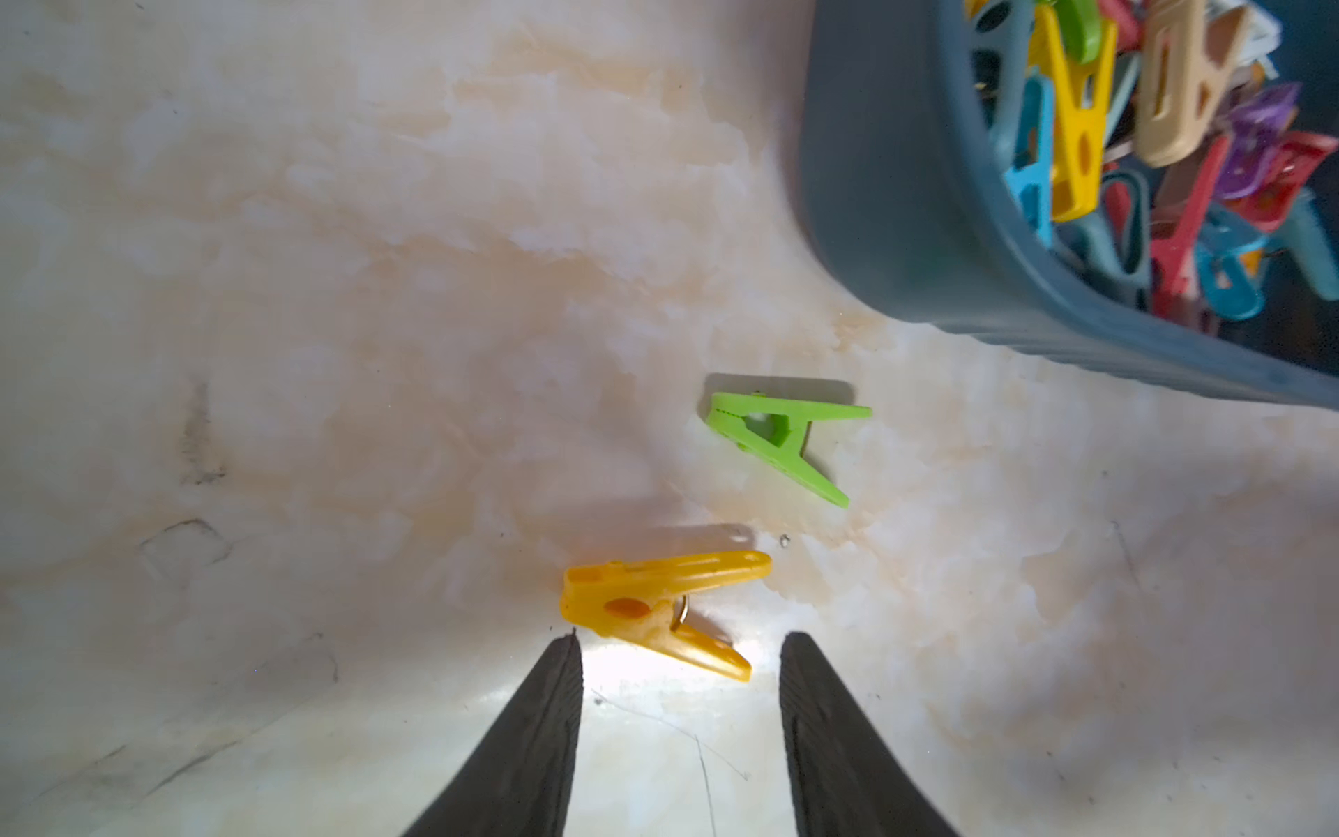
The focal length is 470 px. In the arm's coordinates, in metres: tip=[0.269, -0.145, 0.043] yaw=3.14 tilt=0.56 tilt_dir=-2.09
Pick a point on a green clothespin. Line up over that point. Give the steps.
Green clothespin: pixel (778, 448)
Going straight down, the gripper lands at: (649, 628)
Error right in the image ≈ 0.037 m
Error up in the image ≈ 0.039 m
Image right, in the arm's axes = (cos(yaw), sin(yaw)) = (cos(3.14), sin(3.14)) = (-1.000, 0.002)
Image up, in the arm's axes = (-sin(yaw), cos(yaw)) = (-0.002, -1.000)
Move = error right × image right + error up × image up = 0.037 × (-1.000, 0.002) + 0.039 × (-0.002, -1.000) = (-0.037, -0.039) m
Target = tip + move = (0.269, -0.145) + (-0.037, -0.039) = (0.232, -0.184) m
Distance to move = √((-0.037)² + (-0.039)²) = 0.054 m
Lined up before moving (within 0.02 m)? 0.054 ≥ 0.02, so no
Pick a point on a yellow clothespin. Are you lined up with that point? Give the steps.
Yellow clothespin: pixel (621, 597)
Going straight down, the gripper lands at: (649, 628)
Error right in the image ≈ -0.007 m
Error up in the image ≈ 0.008 m
Image right, in the arm's axes = (cos(yaw), sin(yaw)) = (cos(3.14), sin(3.14)) = (-1.000, 0.002)
Image up, in the arm's axes = (-sin(yaw), cos(yaw)) = (-0.002, -1.000)
Move = error right × image right + error up × image up = -0.007 × (-1.000, 0.002) + 0.008 × (-0.002, -1.000) = (0.007, -0.008) m
Target = tip + move = (0.269, -0.145) + (0.007, -0.008) = (0.276, -0.153) m
Distance to move = √(0.007² + (-0.008)²) = 0.011 m
Lined up (within 0.02 m)? 0.011 < 0.02, so yes
